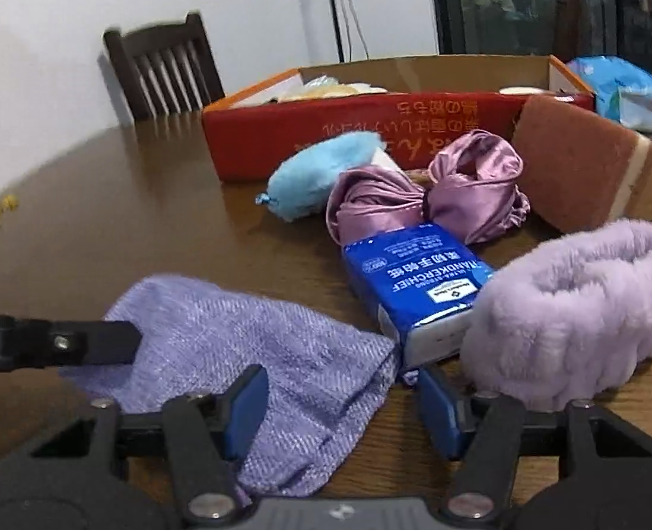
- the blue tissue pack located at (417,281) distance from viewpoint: 182 mm
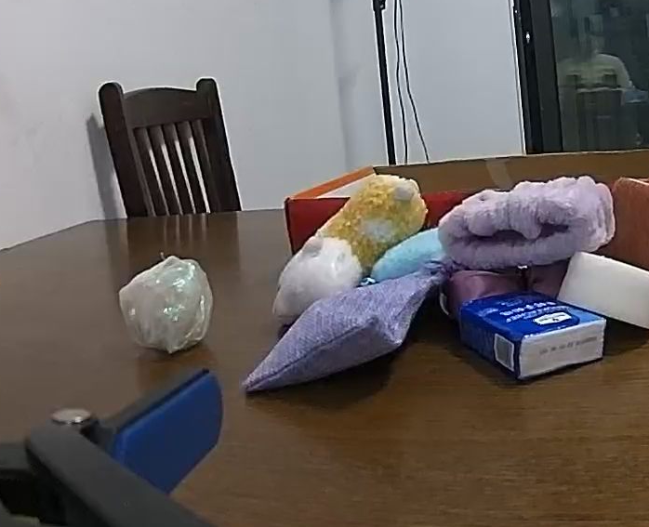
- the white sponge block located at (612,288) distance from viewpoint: 351 mm
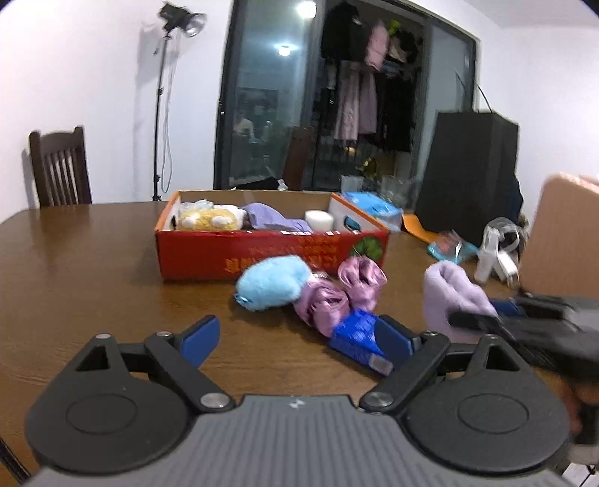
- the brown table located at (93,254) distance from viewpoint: 368 mm
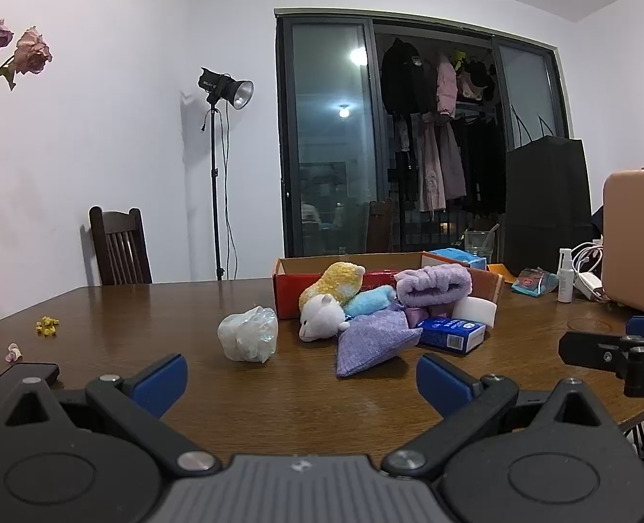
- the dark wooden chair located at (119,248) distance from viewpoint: 1093 mm
